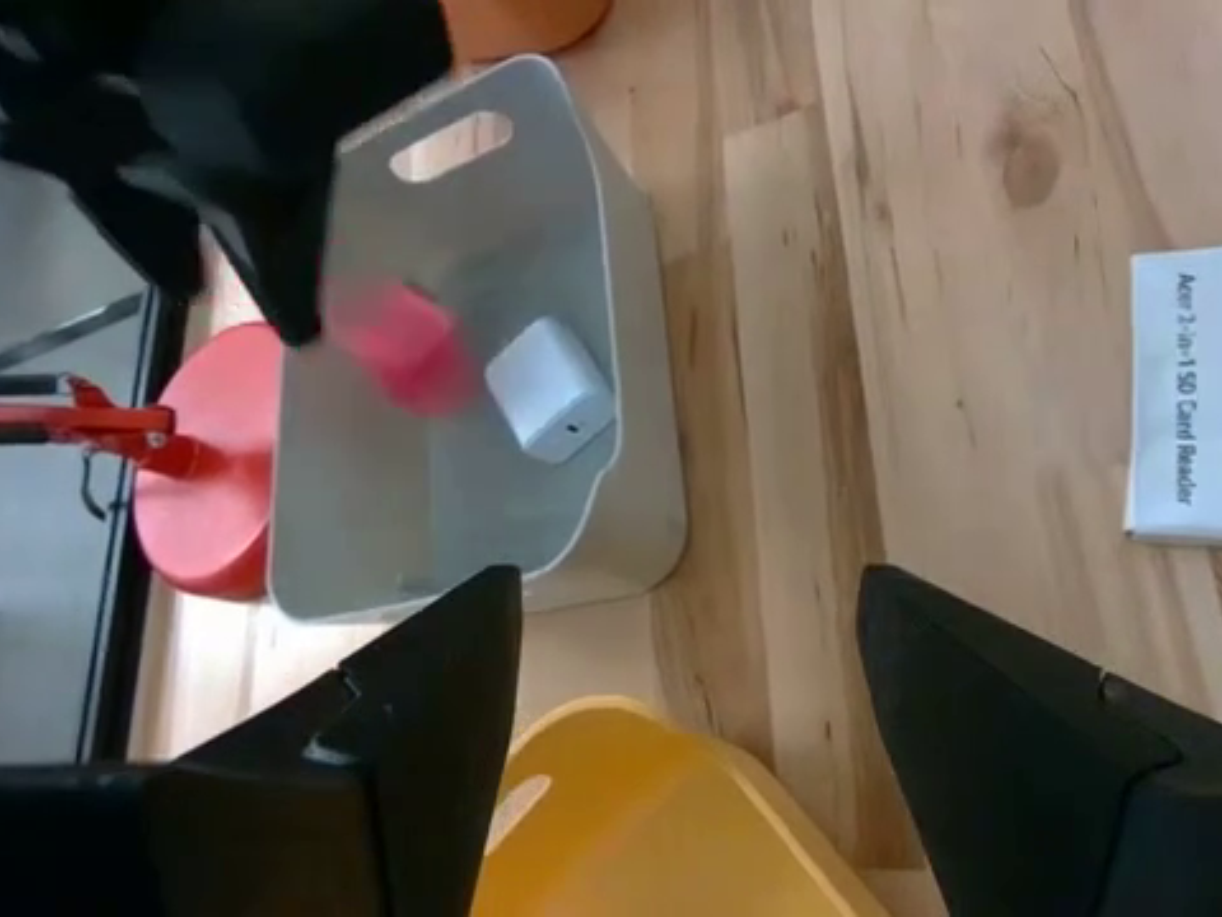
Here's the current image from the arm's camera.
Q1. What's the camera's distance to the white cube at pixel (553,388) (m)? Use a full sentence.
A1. Along the camera's viewing axis, the white cube at pixel (553,388) is 0.327 m out.

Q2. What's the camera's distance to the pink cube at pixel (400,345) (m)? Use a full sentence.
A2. Along the camera's viewing axis, the pink cube at pixel (400,345) is 0.383 m out.

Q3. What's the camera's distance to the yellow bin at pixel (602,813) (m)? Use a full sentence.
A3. Along the camera's viewing axis, the yellow bin at pixel (602,813) is 0.275 m out.

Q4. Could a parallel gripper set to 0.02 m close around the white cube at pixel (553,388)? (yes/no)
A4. no

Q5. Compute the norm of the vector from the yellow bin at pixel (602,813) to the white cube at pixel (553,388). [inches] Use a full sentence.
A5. Measured in 3D, the distance from the yellow bin at pixel (602,813) to the white cube at pixel (553,388) is 6.2 in.

